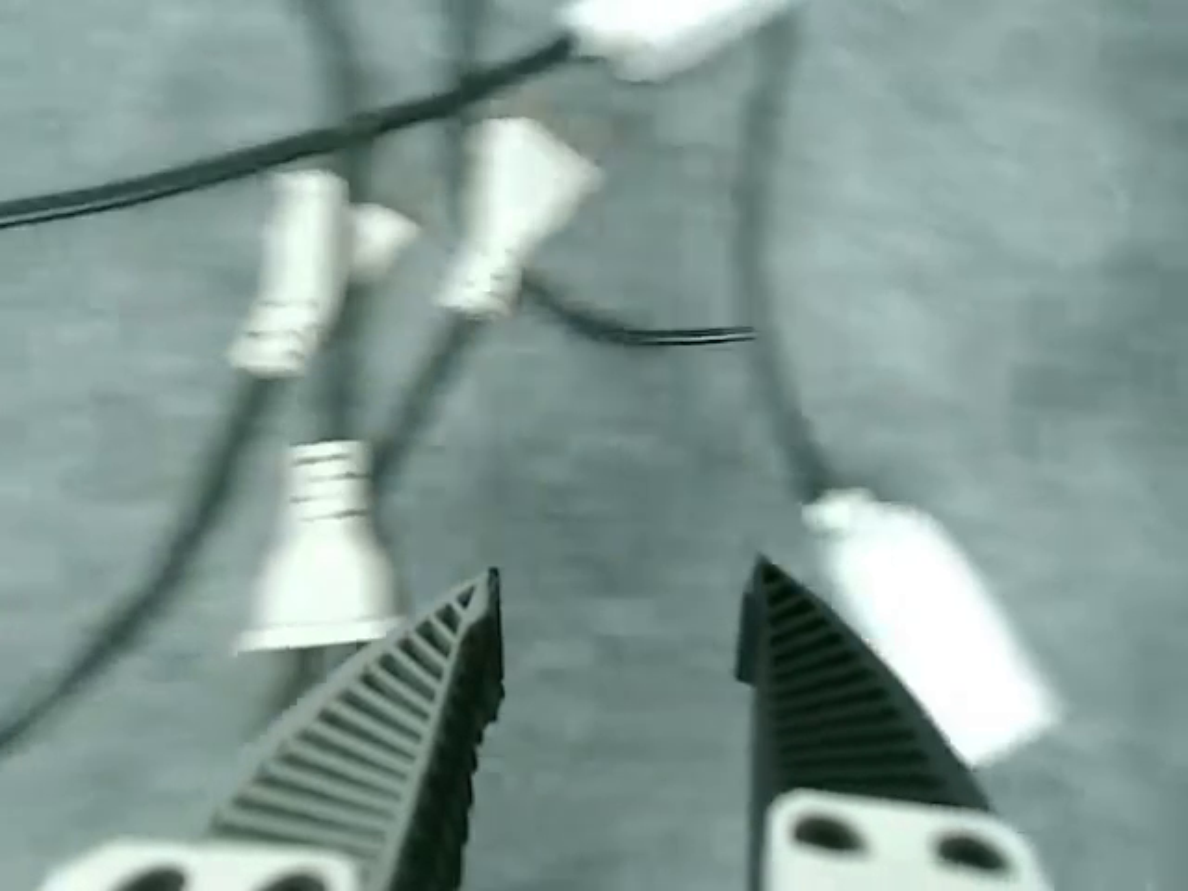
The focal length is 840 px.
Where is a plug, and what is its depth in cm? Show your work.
Pixel: (327, 589)
Edge pixels: (313, 447), (324, 645)
Size in pixels = √((324 - 313)² + (645 - 447)²) = 198 px
Actual size ≈ 3.4 cm
Distance = focal length · actual size / size in pixels = 840 · 3.4 / 198 = 14.4 cm
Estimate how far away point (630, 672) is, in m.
0.15
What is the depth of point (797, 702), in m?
0.09
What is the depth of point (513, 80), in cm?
15.3
